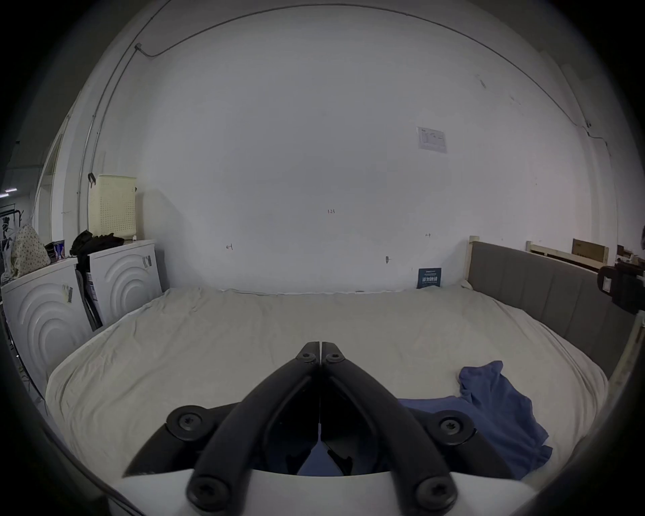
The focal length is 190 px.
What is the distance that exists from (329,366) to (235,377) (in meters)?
0.49

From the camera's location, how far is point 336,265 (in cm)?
112.4

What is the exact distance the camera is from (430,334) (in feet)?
1.95

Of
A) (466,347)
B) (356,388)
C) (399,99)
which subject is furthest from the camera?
(399,99)

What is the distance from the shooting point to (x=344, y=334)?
25.45 inches

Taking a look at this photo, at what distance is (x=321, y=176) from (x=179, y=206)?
3.326 feet

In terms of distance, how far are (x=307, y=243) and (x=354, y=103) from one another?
3.061 feet

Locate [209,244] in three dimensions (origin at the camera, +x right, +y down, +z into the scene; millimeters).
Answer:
(-744, -99, 1119)

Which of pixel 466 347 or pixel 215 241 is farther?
pixel 215 241

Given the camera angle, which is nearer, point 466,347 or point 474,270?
point 466,347

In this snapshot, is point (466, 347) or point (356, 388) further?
point (466, 347)

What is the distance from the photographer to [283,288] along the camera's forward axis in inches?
45.49

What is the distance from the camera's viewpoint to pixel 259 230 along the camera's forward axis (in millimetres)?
1095

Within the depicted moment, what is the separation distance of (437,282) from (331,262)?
0.73 m

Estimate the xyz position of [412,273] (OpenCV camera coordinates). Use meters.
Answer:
(0.569, 0.092, 1.125)

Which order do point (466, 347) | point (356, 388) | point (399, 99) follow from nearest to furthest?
point (356, 388), point (466, 347), point (399, 99)

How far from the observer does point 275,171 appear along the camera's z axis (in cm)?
102.4

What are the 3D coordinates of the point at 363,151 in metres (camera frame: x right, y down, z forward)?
(0.241, -0.631, 0.992)

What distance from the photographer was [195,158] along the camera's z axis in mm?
1001

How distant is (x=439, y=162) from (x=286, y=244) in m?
1.11

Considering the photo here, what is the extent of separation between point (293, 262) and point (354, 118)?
3.166 ft

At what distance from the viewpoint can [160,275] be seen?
1.18 m

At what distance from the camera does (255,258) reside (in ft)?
3.70
